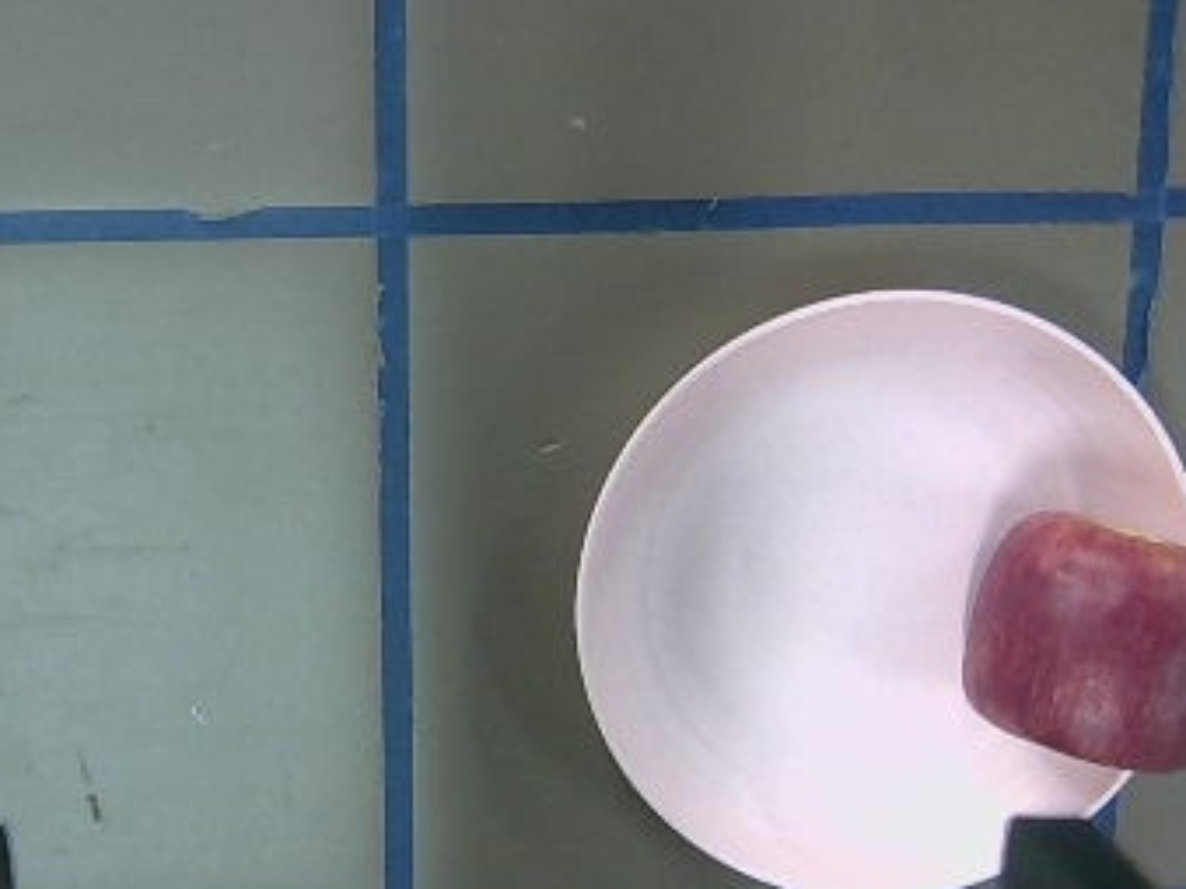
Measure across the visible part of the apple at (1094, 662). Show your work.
Physical span ~ 6.6 cm
Edge pixels: (1069, 753), (1131, 535)
Apparent span = sqrt((1131 - 1069)**2 + (753 - 535)**2) = 227 px
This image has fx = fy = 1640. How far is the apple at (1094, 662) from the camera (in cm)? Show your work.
Depth = focal length * physical span / apparent span = 1640 * 6.6 / 227 = 47.7 cm
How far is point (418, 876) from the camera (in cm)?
55.7
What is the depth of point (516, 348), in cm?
52.3
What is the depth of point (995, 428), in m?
0.525
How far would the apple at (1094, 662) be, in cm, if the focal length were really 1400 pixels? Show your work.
Depth = focal length * physical span / apparent span = 1400 * 6.6 / 227 = 40.7 cm
